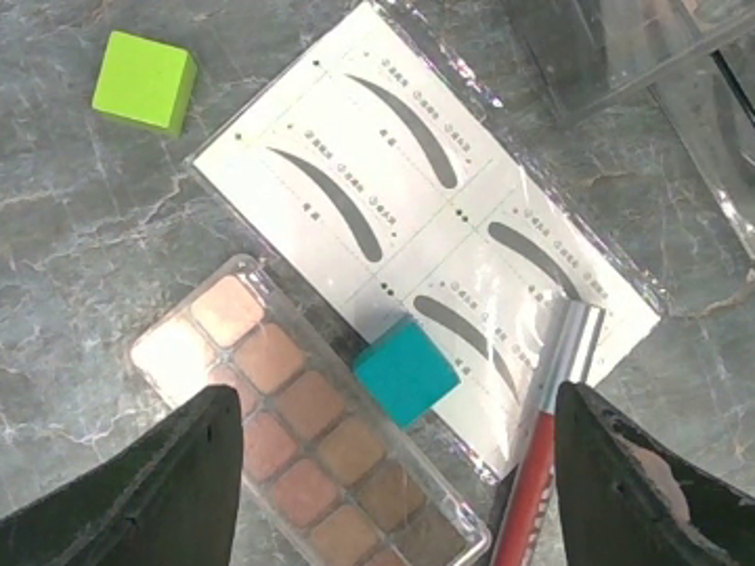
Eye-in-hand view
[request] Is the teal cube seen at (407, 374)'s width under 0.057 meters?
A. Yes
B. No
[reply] A.
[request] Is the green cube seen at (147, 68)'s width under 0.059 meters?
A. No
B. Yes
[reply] B.
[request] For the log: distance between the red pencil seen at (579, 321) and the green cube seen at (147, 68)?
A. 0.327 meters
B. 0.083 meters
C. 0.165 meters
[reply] C.
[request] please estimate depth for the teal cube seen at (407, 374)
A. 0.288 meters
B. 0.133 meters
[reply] A.
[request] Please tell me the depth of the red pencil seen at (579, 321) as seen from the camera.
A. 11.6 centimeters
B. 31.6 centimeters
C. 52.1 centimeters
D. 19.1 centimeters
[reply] B.
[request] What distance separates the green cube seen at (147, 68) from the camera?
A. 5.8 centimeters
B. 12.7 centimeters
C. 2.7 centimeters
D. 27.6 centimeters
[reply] D.
